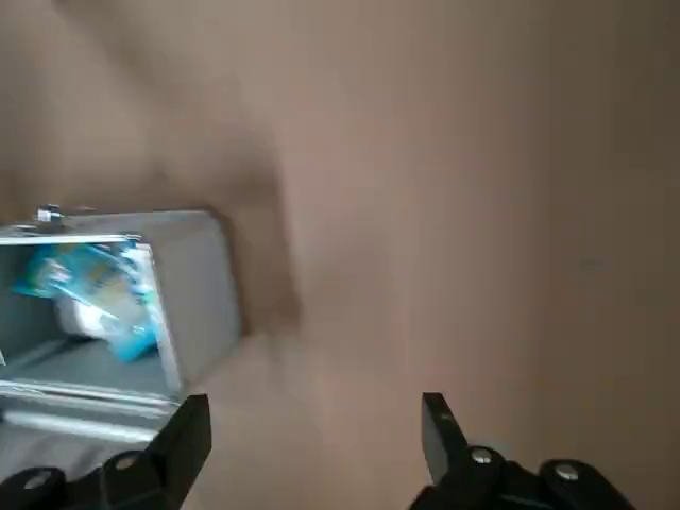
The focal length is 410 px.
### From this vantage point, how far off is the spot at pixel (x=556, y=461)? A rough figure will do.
Estimated at 10 centimetres.

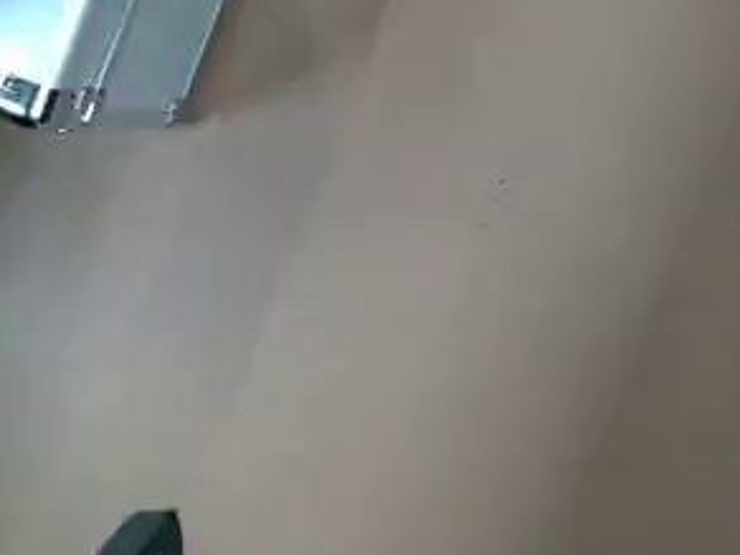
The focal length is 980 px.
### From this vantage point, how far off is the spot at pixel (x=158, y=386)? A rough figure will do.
Estimated at 64 centimetres.

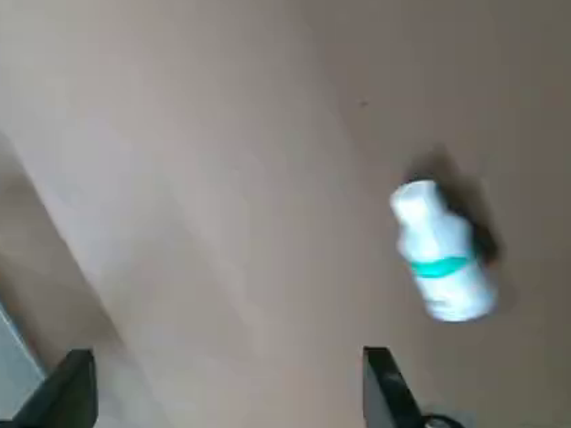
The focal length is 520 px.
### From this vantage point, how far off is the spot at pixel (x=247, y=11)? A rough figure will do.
Estimated at 34 centimetres.

